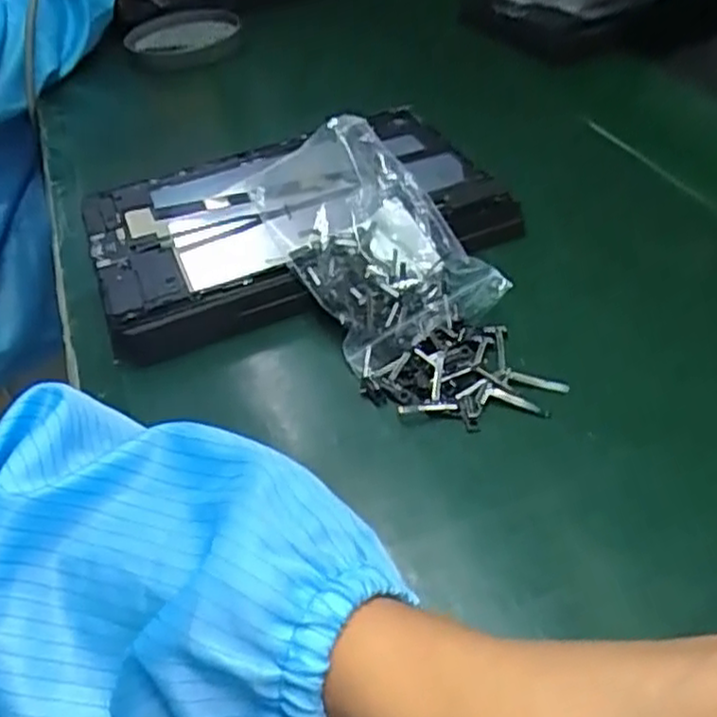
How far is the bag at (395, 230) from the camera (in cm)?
41.4
